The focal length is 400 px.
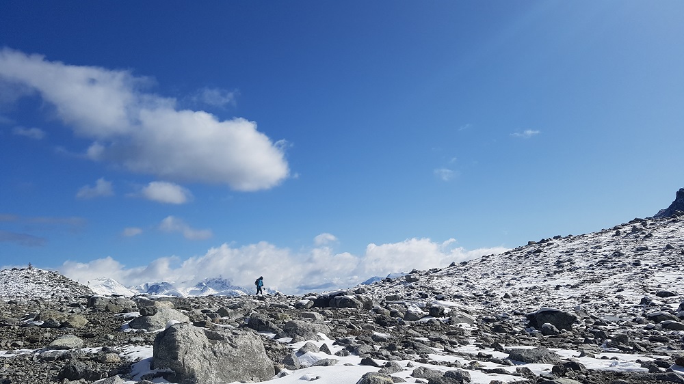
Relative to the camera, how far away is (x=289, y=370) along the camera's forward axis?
8.68 metres

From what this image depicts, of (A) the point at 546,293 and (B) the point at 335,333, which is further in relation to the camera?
(A) the point at 546,293

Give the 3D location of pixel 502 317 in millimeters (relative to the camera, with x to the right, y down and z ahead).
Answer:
(8020, 6276, 20234)

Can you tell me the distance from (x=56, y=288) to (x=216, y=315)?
20220 mm

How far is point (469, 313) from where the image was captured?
67.7 ft

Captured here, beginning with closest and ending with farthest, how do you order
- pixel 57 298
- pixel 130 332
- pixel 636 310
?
pixel 130 332
pixel 636 310
pixel 57 298

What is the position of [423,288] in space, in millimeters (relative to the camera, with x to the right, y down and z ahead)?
(6406, 7586, 31719)

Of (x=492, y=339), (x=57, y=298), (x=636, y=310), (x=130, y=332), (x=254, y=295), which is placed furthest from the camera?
(x=254, y=295)

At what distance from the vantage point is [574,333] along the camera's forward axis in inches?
628

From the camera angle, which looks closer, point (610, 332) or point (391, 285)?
point (610, 332)

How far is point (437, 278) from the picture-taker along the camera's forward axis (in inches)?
1489

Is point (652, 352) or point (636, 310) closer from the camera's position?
point (652, 352)

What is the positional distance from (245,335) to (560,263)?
3439 cm

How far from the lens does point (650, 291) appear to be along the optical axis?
24.3 metres

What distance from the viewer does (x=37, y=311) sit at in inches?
683

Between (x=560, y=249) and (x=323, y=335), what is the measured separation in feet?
121

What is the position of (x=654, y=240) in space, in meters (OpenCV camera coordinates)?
(28.57, 4.48, 37.03)

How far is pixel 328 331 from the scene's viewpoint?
12.7 m

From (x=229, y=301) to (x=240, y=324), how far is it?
42.8ft

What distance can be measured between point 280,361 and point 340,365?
4.76 feet

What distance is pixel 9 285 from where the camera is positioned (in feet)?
93.7

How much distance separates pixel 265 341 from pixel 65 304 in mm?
15842

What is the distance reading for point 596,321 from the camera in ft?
59.7
